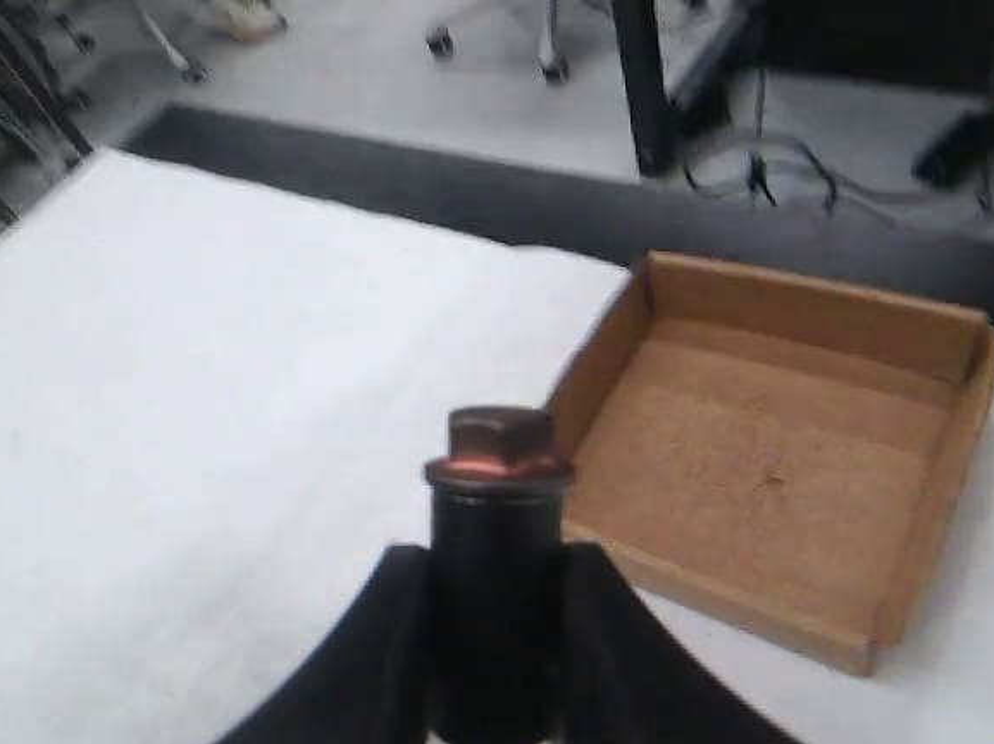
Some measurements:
<question>What's the z-distance of the cardboard box from the camera?
Options: 263 millimeters | 179 millimeters | 387 millimeters | 570 millimeters</question>
<answer>387 millimeters</answer>
<question>Teleop here, how wide is the cardboard box so I can set the jaws?
Options: 117 millimeters | 166 millimeters</question>
<answer>166 millimeters</answer>
